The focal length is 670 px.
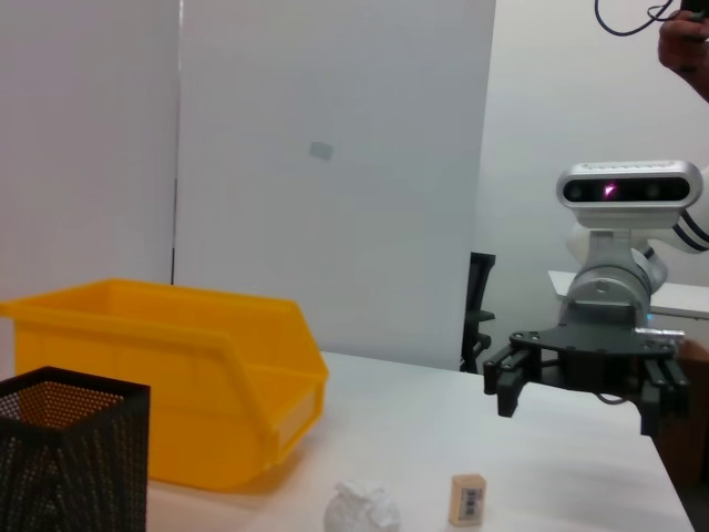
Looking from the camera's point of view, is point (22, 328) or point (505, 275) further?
point (505, 275)

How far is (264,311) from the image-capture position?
0.571 m

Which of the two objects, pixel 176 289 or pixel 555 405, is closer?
pixel 176 289

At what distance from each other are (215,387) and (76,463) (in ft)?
0.467

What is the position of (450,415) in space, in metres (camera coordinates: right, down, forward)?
(0.102, 0.145, 0.670)

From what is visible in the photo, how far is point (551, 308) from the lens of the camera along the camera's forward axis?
8.774ft

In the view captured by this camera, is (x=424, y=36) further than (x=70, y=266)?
Yes

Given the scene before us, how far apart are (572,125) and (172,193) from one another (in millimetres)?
2025

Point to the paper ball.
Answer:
(360,511)

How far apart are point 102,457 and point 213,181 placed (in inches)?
23.25

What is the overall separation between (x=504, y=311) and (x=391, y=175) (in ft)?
6.500

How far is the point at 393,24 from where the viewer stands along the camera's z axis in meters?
0.815

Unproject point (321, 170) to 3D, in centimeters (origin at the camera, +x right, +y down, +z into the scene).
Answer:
(-3.2, -12.6, 85.7)

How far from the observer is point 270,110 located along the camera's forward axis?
85.8 centimetres

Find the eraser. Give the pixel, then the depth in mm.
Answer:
[468, 500], 452 mm

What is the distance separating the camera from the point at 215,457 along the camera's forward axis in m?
0.473

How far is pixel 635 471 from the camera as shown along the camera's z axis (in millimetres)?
573

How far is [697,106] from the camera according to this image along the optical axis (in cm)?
246.4

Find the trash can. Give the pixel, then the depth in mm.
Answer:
(167, 378), 469 mm

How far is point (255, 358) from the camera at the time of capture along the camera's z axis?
1.899 feet
